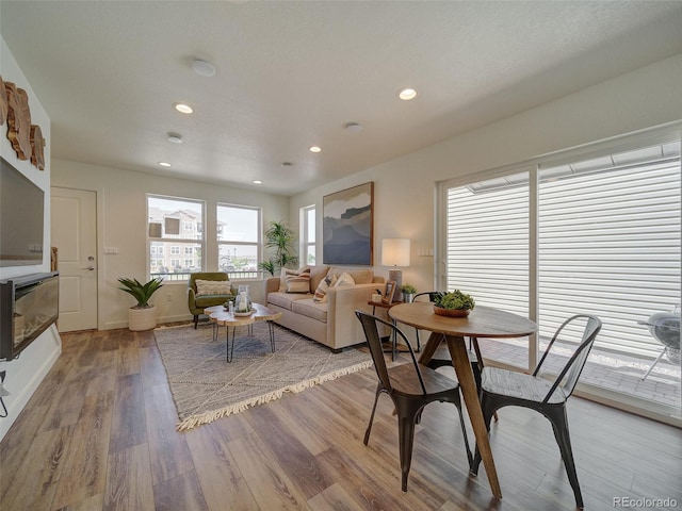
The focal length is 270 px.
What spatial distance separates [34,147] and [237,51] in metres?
1.84

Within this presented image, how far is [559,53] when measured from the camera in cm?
173

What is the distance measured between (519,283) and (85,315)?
5.68 meters

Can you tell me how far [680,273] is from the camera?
179cm

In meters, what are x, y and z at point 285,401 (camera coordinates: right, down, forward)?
(-0.43, 1.13, 2.05)

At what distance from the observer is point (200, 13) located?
4.78 feet

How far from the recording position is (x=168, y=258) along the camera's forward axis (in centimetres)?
464

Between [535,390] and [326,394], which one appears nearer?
[535,390]

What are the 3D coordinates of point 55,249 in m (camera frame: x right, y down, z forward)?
(-3.73, -0.08, 3.48)

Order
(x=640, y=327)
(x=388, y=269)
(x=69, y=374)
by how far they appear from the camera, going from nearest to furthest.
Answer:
(x=640, y=327) < (x=69, y=374) < (x=388, y=269)

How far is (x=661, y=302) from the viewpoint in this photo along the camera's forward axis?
186 cm

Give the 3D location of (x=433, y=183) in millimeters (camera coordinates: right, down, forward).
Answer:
(1096, -856, 3158)

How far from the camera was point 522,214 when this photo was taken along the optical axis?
8.31ft

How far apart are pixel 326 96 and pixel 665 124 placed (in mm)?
2393

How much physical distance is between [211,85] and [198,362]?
2.57 metres

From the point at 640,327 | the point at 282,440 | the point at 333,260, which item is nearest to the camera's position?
the point at 282,440

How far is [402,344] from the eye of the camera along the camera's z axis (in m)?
3.39

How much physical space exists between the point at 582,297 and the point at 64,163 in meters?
6.32

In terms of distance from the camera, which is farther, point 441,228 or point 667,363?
point 441,228

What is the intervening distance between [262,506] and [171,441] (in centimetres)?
79

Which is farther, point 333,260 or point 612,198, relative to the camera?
point 333,260

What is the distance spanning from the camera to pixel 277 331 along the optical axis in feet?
12.8

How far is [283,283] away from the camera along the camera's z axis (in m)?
4.71
